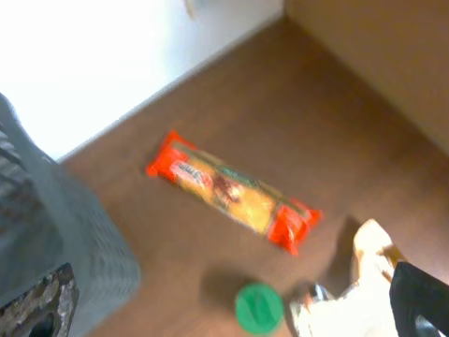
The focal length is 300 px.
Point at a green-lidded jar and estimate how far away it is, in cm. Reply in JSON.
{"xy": [258, 300], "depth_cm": 41.3}
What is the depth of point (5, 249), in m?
0.524
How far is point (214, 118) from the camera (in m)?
0.618
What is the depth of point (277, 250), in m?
0.516
